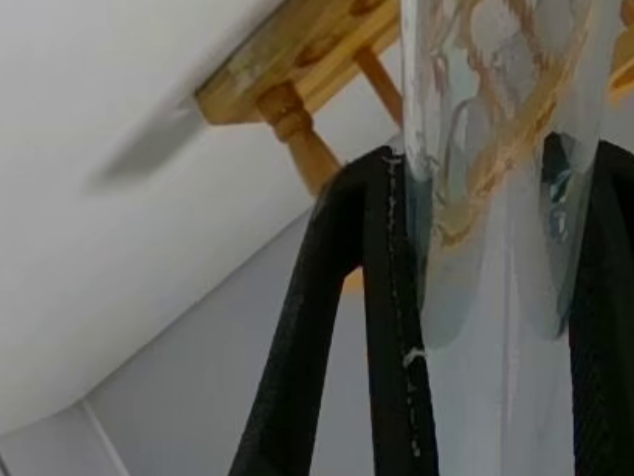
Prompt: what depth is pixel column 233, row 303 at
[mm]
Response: The depth is 658 mm.

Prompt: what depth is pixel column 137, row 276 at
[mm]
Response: The depth is 541 mm.

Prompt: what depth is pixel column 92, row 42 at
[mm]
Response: The depth is 290 mm.

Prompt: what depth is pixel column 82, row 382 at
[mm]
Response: The depth is 695 mm.

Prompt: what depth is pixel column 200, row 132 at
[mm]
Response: The depth is 400 mm.

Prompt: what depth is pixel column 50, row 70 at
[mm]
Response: The depth is 292 mm.

